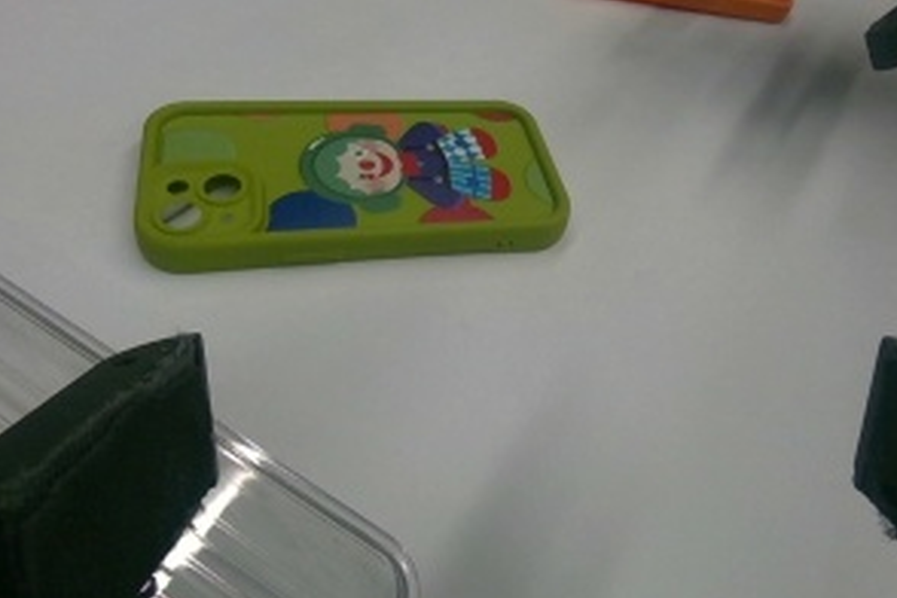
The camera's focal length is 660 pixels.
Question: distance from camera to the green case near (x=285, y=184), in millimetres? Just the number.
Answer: 232

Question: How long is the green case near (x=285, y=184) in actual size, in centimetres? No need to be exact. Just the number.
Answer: 15

